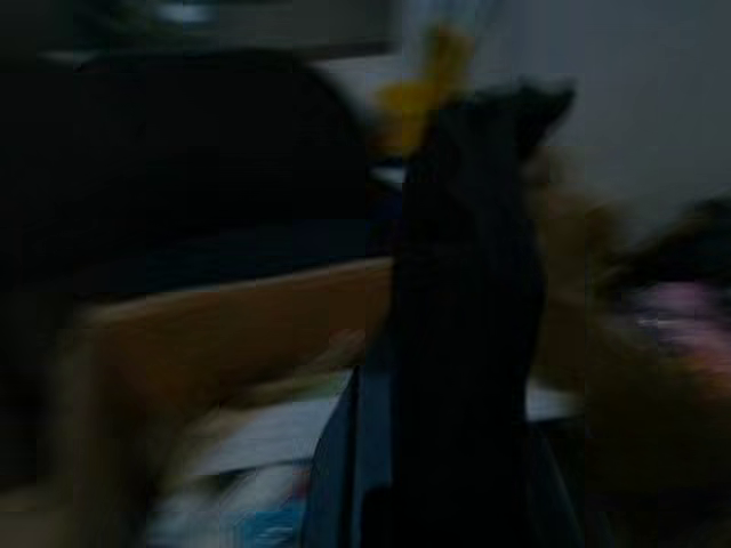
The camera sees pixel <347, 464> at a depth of 72 millimeters.
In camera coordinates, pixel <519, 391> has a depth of 67 millimeters.
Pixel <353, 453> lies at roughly 73 millimeters from the camera.
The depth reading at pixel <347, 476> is 71 millimeters.
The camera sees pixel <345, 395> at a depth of 83 millimeters.
